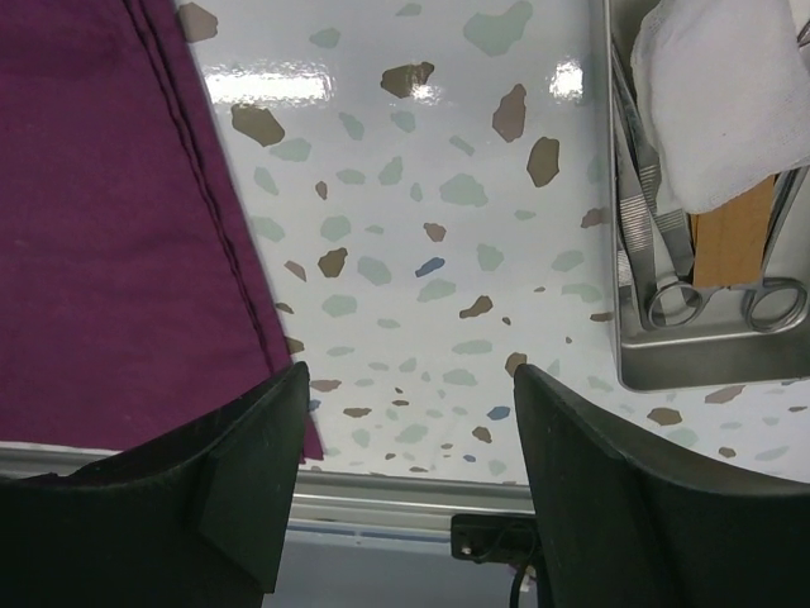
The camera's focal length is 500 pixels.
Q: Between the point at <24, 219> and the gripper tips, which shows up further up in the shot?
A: The point at <24, 219>.
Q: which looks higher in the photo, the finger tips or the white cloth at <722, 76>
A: The white cloth at <722, 76>.
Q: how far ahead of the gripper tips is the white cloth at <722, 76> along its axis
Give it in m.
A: 0.064 meters.
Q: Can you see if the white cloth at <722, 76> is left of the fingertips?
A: No.
